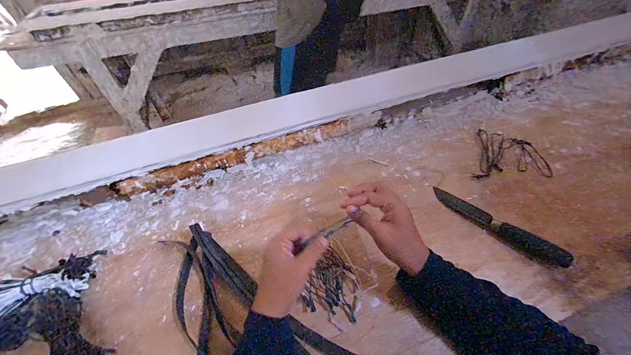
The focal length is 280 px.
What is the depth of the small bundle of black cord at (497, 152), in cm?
57.2
